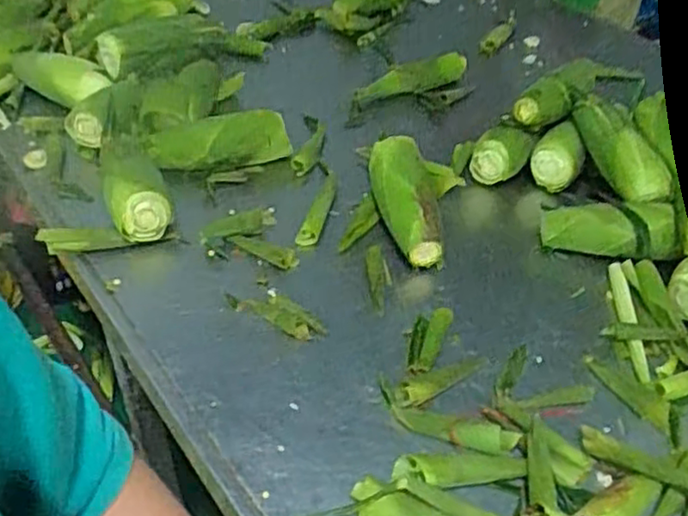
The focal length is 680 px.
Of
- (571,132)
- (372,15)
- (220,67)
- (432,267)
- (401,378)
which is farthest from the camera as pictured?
(372,15)

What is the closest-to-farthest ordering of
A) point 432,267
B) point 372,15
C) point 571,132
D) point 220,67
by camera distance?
1. point 432,267
2. point 571,132
3. point 220,67
4. point 372,15

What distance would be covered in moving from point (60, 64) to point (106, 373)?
54.3 cm

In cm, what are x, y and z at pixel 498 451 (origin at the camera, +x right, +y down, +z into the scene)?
(16.4, 20.6, 71.7)

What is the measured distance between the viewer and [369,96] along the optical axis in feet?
3.640

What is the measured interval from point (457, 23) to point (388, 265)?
724 mm

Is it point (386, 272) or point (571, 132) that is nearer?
point (386, 272)

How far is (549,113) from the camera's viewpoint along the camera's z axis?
955 mm

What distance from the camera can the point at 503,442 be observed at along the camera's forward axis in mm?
711

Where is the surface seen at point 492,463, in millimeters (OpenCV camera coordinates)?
(156, 216, 712)

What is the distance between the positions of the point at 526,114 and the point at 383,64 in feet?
1.464

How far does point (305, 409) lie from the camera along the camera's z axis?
0.706 metres

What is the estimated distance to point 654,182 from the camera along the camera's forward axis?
851 millimetres

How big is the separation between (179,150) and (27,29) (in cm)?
44.6

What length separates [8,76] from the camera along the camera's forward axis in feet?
3.604

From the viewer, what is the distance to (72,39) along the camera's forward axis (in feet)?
3.736

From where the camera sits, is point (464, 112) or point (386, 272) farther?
point (464, 112)

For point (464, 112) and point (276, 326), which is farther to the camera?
point (464, 112)

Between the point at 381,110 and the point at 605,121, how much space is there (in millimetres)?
355

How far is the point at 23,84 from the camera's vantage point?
110.2cm

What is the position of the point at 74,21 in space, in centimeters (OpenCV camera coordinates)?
(-47.5, -41.6, 119.1)

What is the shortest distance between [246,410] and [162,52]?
553 millimetres

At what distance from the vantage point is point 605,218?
870 mm
